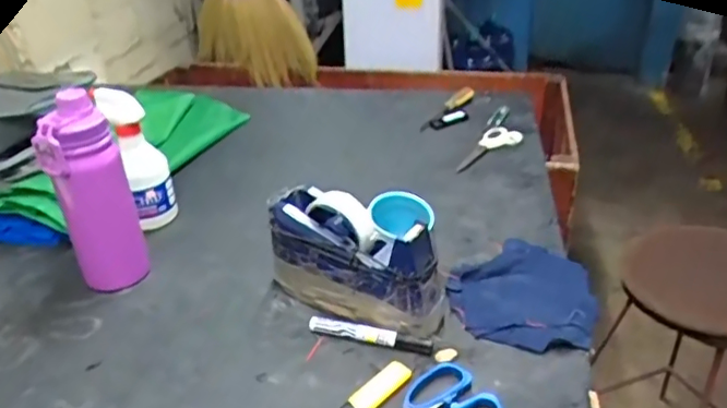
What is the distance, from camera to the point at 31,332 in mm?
687

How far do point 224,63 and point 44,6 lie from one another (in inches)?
24.20

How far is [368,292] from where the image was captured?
64.6 cm

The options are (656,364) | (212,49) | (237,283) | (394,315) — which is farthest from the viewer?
(212,49)

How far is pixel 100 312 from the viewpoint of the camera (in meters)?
0.707

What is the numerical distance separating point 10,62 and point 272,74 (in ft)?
2.470

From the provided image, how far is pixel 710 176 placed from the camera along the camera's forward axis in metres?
2.396

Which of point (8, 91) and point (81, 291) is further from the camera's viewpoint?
point (8, 91)

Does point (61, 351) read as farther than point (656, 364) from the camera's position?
No

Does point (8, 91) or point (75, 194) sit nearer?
point (75, 194)

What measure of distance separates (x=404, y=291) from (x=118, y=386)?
0.300 metres

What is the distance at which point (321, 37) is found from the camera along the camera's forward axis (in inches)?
92.67

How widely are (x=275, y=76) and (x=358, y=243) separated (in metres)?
1.394

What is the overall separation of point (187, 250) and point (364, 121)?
17.90 inches

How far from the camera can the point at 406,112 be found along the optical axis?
1070 millimetres

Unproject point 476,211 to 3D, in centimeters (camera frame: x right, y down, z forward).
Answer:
(15.7, 1.0, 85.7)

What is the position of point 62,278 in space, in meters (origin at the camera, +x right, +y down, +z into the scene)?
(-0.376, 0.094, 0.769)

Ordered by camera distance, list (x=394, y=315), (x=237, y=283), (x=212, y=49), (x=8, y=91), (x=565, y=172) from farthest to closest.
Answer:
(x=212, y=49) > (x=565, y=172) > (x=8, y=91) > (x=237, y=283) > (x=394, y=315)

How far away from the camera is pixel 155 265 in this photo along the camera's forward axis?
2.515 feet

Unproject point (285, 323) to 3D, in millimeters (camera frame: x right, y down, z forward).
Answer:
(-86, 131, 676)

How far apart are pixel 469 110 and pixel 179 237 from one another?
0.585 meters

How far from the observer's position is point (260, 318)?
2.238 ft

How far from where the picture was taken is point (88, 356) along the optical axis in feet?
2.138
